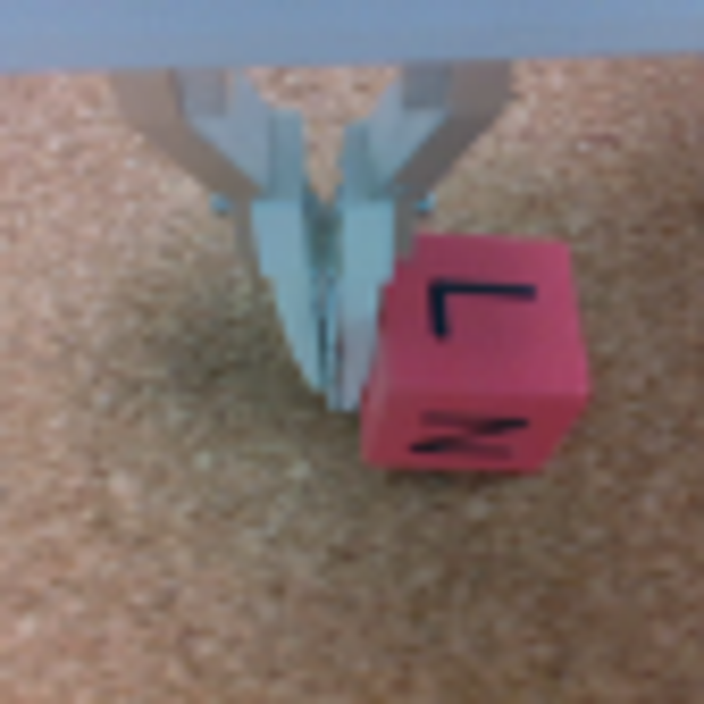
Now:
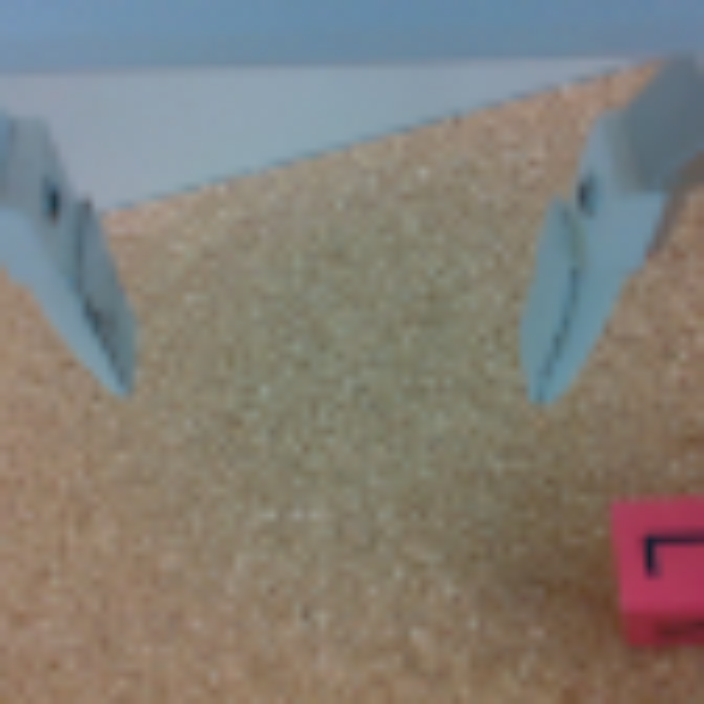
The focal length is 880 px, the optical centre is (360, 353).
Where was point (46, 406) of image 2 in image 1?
out of view
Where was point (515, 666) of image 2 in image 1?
[262, 518]
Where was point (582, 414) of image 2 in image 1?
hidden
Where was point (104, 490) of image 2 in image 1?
out of view
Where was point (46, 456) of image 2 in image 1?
out of view
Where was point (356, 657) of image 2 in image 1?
[22, 519]
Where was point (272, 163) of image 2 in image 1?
out of view
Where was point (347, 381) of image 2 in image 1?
[57, 144]
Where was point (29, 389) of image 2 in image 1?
out of view
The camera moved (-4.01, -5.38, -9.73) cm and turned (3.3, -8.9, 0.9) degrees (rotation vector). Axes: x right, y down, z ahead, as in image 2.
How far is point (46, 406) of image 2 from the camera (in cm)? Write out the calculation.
Same point in image 1: out of view, so can't triangulate
Estimated depth ≈ 38.9 cm
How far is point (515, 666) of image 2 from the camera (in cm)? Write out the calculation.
Same point in image 1: (262, 518)
Lens distortion: small
With the camera's turn undone = (262, 518) rotated by (-3.3, 8.9, -0.9) degrees = (402, 571)
Disparity in x = 402 - 515 = -113 px
Pixels from centre = 402 - 360 = 42 px
Depth = (focal length · move right - pixels from centre · move ahead) / disparity = (880 · (-4.01) - 42 · (-9.73)) / (-113) = (-3528.8 - (-408.66)) / (-113) = -3120.14 / (-113) = 27.6 cm
